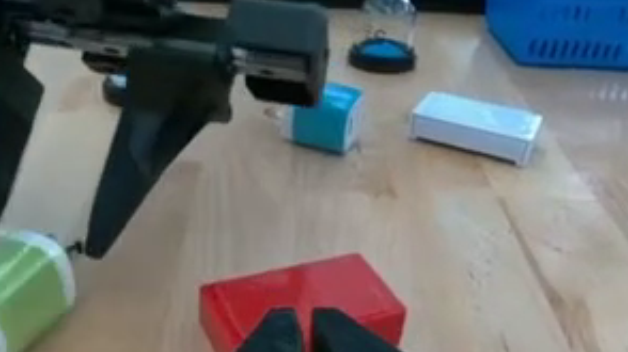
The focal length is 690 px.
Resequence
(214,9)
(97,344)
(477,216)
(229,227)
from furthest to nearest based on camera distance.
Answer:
1. (214,9)
2. (477,216)
3. (229,227)
4. (97,344)

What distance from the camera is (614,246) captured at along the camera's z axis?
30.3 cm

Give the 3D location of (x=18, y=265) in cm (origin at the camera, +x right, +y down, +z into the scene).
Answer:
(-9.4, 2.8, 20.8)

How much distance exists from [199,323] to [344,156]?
0.144 m

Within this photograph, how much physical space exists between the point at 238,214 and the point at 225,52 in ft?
0.299

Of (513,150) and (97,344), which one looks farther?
(513,150)

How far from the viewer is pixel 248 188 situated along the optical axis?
32.0 centimetres

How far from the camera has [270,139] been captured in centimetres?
36.6

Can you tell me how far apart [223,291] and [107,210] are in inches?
1.97

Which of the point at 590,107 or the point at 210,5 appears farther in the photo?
the point at 210,5

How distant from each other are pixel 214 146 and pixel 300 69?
129mm

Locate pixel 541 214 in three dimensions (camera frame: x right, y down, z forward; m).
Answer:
(0.100, 0.018, 0.321)

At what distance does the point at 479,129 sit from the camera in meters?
0.359

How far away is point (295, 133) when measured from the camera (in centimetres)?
35.6

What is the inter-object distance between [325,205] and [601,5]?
0.261m

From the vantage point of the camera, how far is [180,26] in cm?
24.8

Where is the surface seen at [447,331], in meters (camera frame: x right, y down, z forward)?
(0.045, 0.054, 0.245)

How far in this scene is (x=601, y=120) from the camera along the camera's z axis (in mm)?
420

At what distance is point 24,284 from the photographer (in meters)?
0.206

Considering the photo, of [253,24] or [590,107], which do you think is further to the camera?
[590,107]

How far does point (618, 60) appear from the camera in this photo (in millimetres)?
489

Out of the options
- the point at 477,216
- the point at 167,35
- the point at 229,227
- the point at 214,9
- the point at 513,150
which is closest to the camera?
the point at 167,35

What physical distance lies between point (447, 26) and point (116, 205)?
1.283 ft
